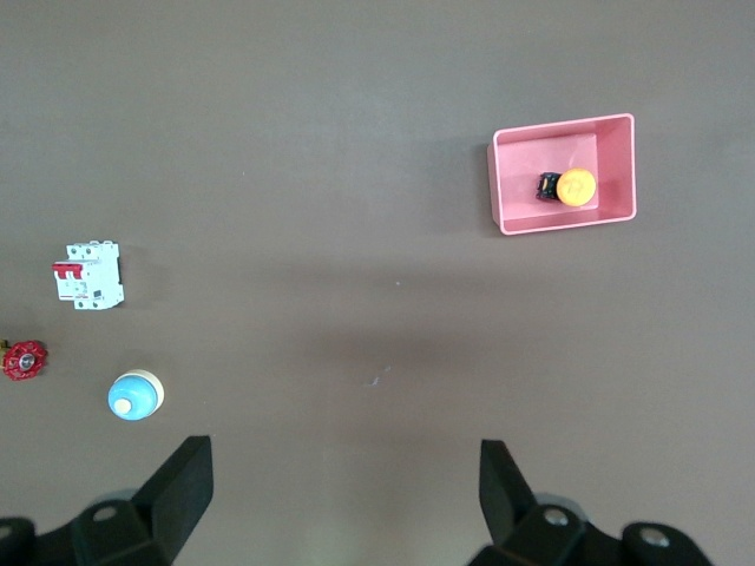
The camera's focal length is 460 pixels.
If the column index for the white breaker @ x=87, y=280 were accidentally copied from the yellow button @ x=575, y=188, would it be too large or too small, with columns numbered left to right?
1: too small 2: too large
2
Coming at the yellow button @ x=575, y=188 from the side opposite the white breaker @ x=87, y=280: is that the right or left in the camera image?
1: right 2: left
1
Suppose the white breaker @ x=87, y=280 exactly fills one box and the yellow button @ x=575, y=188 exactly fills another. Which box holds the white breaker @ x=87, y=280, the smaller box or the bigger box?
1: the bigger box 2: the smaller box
1
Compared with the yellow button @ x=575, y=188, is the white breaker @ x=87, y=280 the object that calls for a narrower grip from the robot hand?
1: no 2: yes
1
